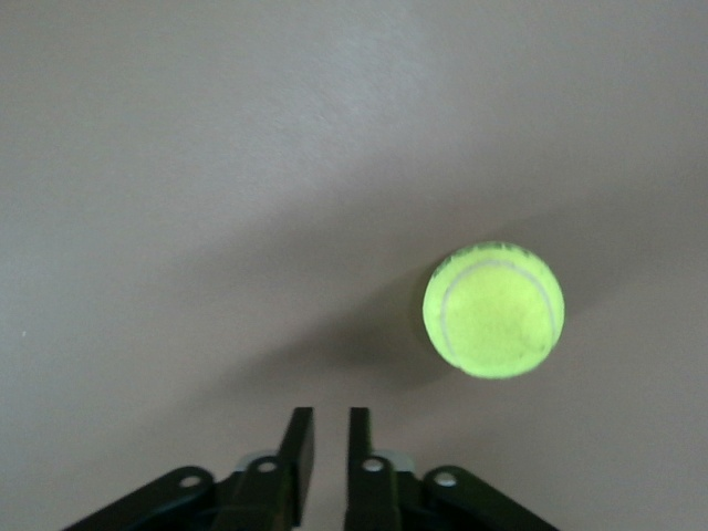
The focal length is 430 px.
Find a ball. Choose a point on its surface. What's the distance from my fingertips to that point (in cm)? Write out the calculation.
Where the fingertips would meet: at (330, 432), depth ~ 16.4 cm
Ball: at (492, 311), depth ~ 18.3 cm
Ahead = object depth - fingertip depth = 18.3 - 16.4 = 1.9 cm
Right of the fingertips ~ 6.8 cm
Down from the fingertips ~ -4.5 cm
Total distance = sqrt(ahead**2 + right**2 + down**2) = sqrt(1.9**2 + 6.8**2 + (-4.5)**2) = 8.4 cm
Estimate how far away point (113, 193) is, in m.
0.213
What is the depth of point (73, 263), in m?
0.221
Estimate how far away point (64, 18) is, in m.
0.195
